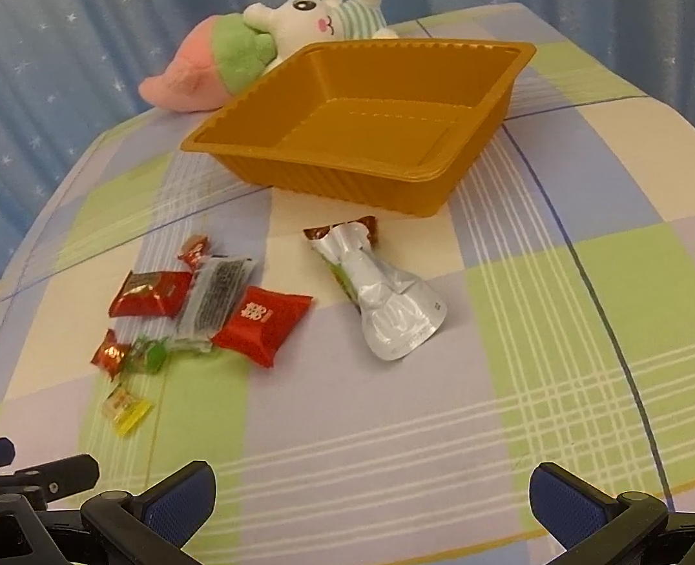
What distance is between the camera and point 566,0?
30.10 inches

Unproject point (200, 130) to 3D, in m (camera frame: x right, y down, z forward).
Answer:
(-0.144, -0.153, 0.446)

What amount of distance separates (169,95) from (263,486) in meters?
0.607

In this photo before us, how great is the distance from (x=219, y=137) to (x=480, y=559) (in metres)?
0.425

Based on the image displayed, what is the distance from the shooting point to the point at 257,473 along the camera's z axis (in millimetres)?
255

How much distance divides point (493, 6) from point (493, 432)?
717 millimetres

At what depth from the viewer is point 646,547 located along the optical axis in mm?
65

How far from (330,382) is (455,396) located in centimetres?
7.5

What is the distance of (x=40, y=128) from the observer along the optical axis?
0.865 m

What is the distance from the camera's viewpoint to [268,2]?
70.1 cm

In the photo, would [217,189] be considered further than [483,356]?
Yes

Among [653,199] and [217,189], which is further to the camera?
[217,189]

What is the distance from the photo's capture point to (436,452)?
0.759ft

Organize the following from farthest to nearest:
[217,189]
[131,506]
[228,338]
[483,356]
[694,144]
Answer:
1. [217,189]
2. [694,144]
3. [228,338]
4. [483,356]
5. [131,506]

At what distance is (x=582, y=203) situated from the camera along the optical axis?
0.320 meters

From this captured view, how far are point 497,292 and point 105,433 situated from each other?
29.2 centimetres

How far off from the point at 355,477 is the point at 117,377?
220 millimetres

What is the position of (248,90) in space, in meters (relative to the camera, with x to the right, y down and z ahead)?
(-0.105, -0.206, 0.479)

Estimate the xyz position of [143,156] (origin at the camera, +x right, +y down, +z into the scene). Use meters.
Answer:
(-0.296, -0.190, 0.646)

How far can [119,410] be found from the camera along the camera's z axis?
1.011ft

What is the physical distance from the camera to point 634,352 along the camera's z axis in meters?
0.230

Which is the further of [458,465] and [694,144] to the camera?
[694,144]

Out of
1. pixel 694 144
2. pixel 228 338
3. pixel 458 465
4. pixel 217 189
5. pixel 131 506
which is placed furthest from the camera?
pixel 217 189
